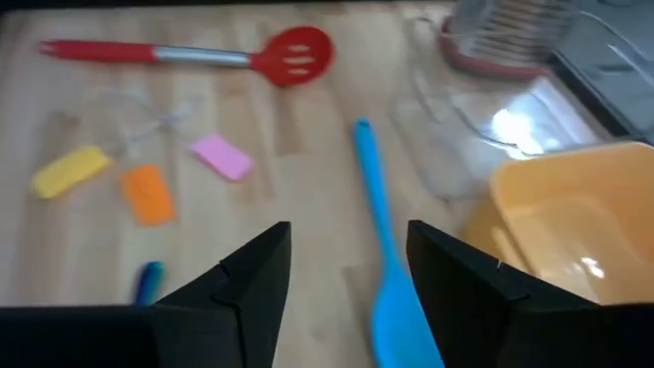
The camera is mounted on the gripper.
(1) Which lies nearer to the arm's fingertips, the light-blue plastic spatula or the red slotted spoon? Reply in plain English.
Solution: The fingertips lie closer to one of the light-blue plastic spatula and the red slotted spoon: the light-blue plastic spatula.
